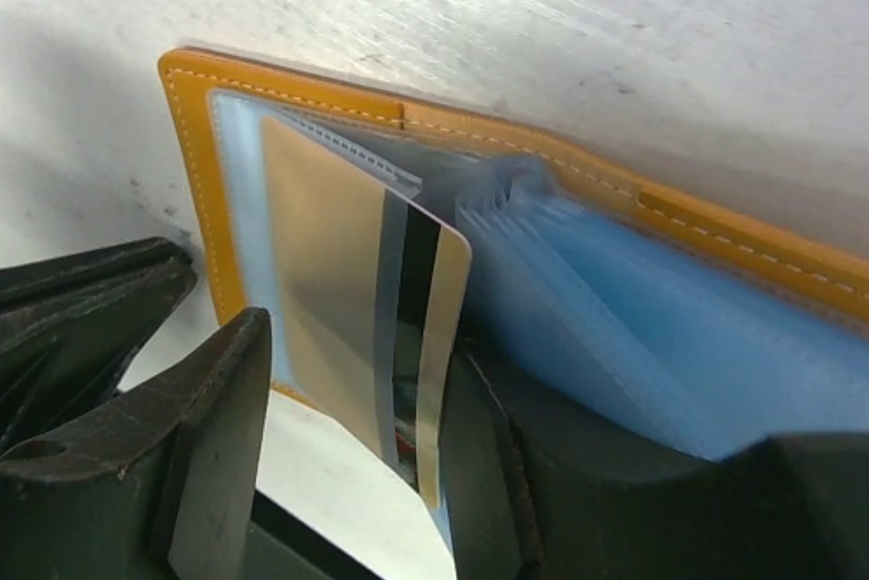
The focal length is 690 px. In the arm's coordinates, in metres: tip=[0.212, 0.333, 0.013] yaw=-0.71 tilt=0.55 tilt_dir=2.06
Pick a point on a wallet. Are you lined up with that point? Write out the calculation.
Wallet: at (392, 223)
Spot straight below the gripper: (350, 326)
Gap right in the picture ≈ 0.010 m
Gap up in the picture ≈ 0.035 m
Picture right, in the arm's axes = (cos(yaw), sin(yaw)) = (cos(-0.71), sin(-0.71)) = (0.758, -0.652)
Picture up, in the arm's axes = (-sin(yaw), cos(yaw)) = (0.652, 0.758)
Move = gap right · picture right + gap up · picture up = 0.010 · (0.758, -0.652) + 0.035 · (0.652, 0.758) = (0.030, 0.020) m
New position = tip + move = (0.212, 0.333) + (0.030, 0.020) = (0.242, 0.353) m
Length of the move = √(0.030² + 0.020²) = 0.036 m
Lined up (within 0.02 m)? 0.036 ≥ 0.02, so no
